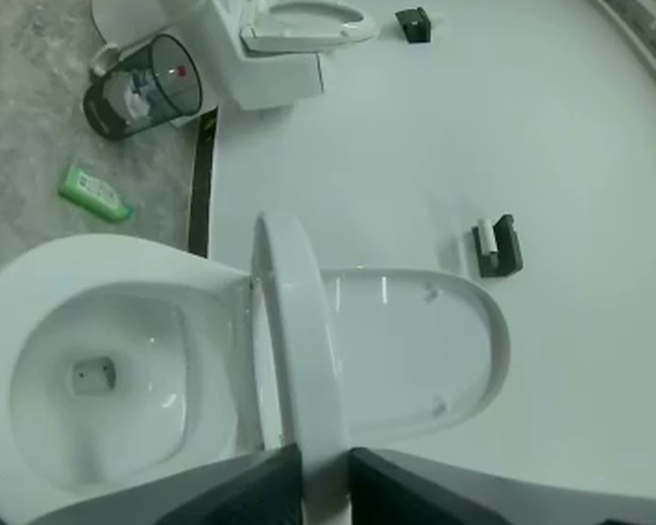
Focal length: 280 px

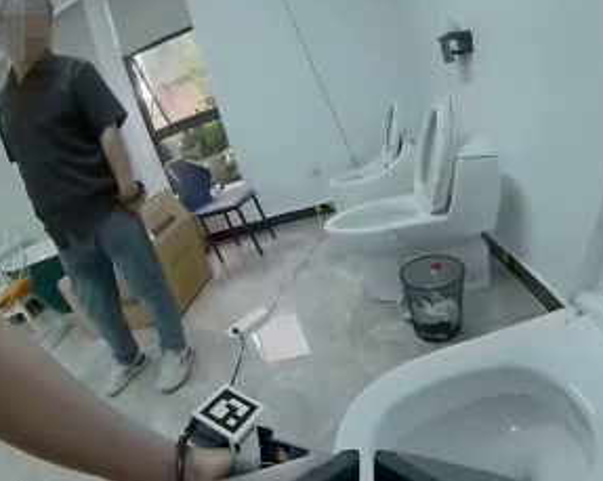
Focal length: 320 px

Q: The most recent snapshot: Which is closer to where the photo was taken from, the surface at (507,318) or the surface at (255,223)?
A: surface at (507,318)
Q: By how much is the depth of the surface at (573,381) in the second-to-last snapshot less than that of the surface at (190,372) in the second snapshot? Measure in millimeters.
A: 718
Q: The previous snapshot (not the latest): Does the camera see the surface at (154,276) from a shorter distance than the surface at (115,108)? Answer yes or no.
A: Yes.
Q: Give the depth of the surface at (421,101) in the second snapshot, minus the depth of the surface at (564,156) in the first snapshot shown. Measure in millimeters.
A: 1337
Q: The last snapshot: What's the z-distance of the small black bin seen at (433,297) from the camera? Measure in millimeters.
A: 997
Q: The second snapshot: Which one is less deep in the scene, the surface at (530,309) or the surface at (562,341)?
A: surface at (562,341)
